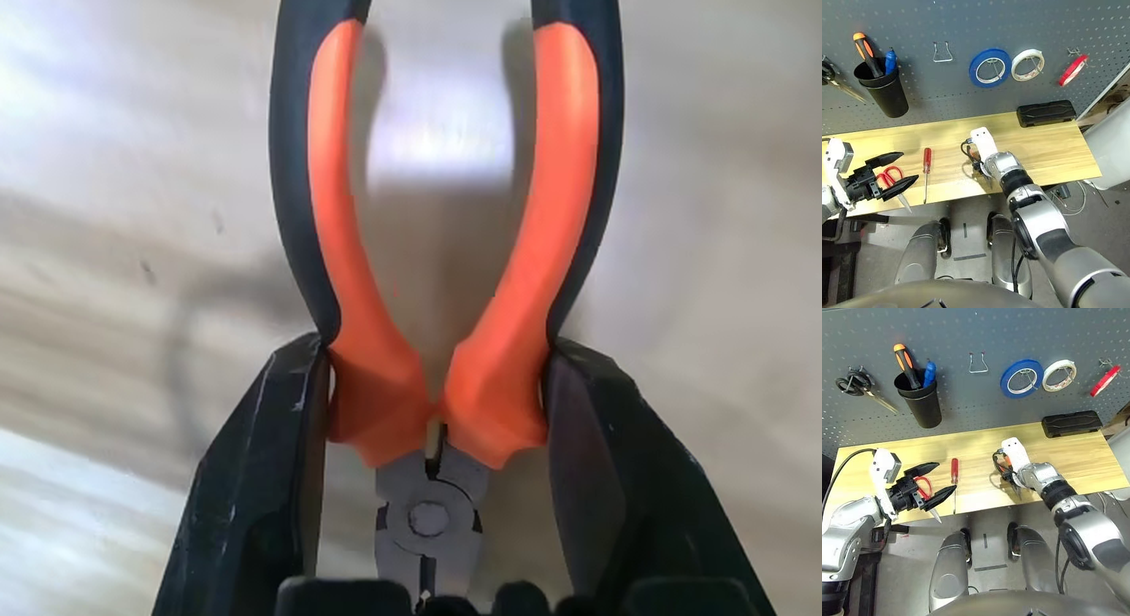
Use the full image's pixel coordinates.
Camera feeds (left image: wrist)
From where this photo was taken, how far away is the spot at (757, 378)?
A: 276 mm B: 142 mm
B
Of the orange-and-black pliers at pixel (521, 319) and the spot at (103, 592), which one is farther from the camera?
A: the orange-and-black pliers at pixel (521, 319) B: the spot at (103, 592)
B
The spot at (340, 215) — depth?
A: 38 mm B: 61 mm C: 98 mm
C
How far does the camera sit from the spot at (638, 62)?
A: 37 mm B: 136 mm C: 71 mm
B
Can you tell me which is farther away, the spot at (533, 500) or the spot at (572, 470)?
A: the spot at (572, 470) B: the spot at (533, 500)
B
